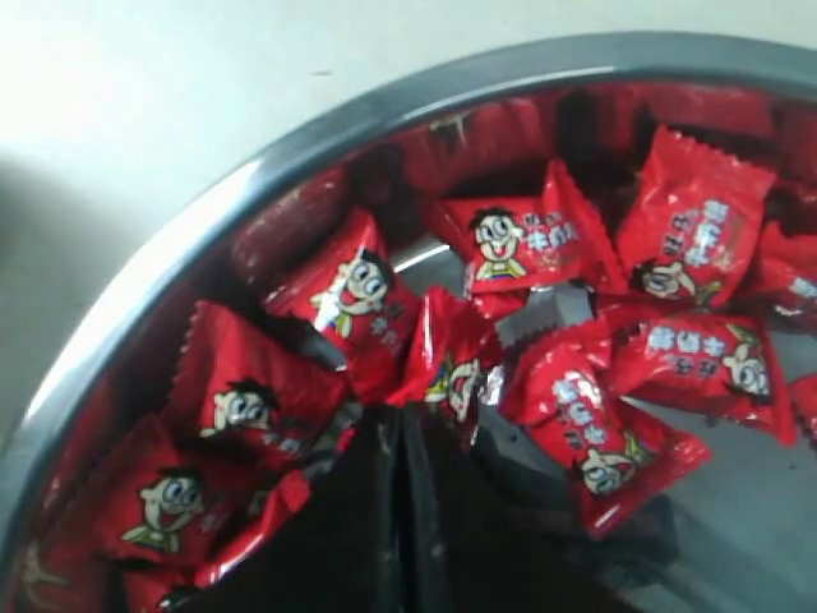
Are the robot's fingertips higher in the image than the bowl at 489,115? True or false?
false
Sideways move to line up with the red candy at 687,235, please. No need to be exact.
6 cm to the right
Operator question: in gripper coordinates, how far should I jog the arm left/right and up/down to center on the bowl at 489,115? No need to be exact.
2 cm to the right, then 6 cm up
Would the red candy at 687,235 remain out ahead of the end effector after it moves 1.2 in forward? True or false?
false
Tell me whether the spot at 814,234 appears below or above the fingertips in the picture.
above
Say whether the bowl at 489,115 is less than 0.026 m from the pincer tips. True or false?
false
